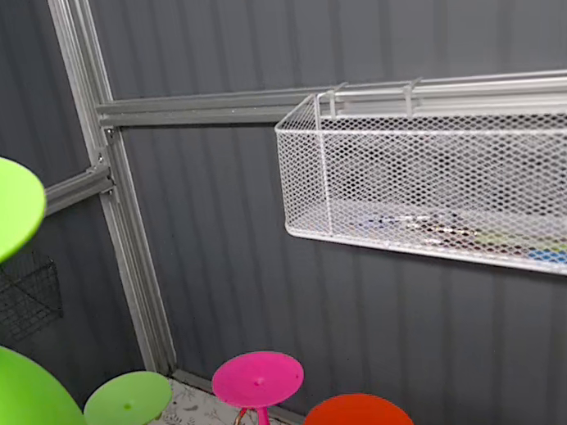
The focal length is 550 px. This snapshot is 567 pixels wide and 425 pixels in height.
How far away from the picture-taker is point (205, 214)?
2.809 feet

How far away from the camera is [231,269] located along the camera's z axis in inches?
34.08

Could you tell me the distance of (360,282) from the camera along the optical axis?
0.732m

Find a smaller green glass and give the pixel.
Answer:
(127, 402)

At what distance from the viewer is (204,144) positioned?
808 mm

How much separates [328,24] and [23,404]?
534 millimetres

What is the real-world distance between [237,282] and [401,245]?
0.399 meters

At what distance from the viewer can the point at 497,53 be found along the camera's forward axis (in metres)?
0.553

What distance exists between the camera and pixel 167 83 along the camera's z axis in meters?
0.807

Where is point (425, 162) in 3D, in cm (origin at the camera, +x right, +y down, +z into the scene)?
(12.0, -3.8, 51.7)

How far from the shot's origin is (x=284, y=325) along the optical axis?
842mm

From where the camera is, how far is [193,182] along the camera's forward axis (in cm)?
84.6

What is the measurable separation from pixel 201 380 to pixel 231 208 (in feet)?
1.149

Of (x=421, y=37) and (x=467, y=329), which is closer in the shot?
(x=421, y=37)

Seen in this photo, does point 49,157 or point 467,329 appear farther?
point 49,157

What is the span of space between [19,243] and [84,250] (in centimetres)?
80.0

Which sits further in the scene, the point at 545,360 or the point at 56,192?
the point at 56,192

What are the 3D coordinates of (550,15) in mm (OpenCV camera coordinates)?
(219, -150, 521)
